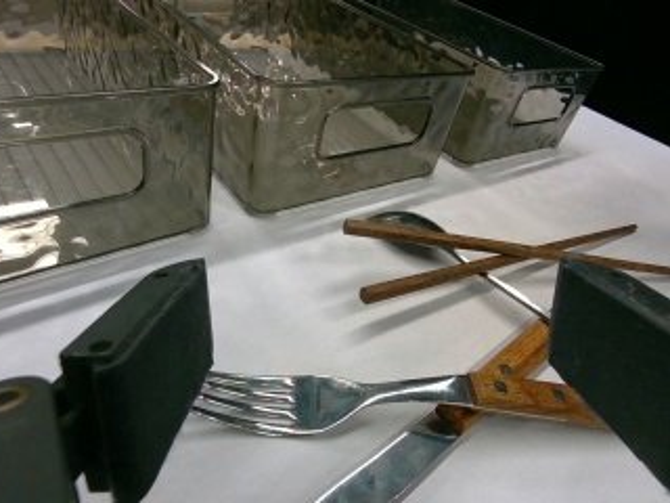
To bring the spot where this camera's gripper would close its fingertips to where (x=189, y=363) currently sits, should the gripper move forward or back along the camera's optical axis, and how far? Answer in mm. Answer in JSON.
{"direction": "back", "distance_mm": 27}

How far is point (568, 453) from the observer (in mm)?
173

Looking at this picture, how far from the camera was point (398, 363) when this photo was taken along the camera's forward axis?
19.2 cm

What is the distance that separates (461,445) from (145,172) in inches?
6.56

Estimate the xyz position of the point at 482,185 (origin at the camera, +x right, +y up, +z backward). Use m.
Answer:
(0.110, 0.049, -0.334)

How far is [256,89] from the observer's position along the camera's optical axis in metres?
0.21

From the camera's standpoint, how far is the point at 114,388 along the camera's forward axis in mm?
62

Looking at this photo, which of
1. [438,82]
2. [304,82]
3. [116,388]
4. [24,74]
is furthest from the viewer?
[24,74]

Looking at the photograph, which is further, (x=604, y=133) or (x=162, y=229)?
(x=604, y=133)

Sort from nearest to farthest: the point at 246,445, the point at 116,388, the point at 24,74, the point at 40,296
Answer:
the point at 116,388
the point at 246,445
the point at 40,296
the point at 24,74

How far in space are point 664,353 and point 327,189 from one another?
8.42 inches

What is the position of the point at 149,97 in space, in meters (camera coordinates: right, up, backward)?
(-0.070, 0.058, -0.173)

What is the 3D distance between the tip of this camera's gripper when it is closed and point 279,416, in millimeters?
78

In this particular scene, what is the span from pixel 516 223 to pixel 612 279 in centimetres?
23.3

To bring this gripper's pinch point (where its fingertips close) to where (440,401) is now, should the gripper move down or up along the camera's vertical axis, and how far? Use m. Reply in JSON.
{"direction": "down", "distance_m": 0.046}

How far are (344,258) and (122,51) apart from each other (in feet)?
0.59

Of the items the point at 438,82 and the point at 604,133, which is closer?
the point at 438,82

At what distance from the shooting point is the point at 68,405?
0.212 feet

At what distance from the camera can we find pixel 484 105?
322 mm

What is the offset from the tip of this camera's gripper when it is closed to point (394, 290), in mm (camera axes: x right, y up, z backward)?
(14, -9, -86)

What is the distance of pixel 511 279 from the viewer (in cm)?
25.2

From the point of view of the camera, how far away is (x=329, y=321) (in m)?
0.20

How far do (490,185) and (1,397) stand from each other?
12.86 inches

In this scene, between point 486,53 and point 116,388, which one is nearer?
point 116,388

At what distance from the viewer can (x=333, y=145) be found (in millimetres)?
325

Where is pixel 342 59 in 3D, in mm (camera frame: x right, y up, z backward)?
(7, 164, -387)

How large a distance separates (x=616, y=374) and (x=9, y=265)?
0.20 meters
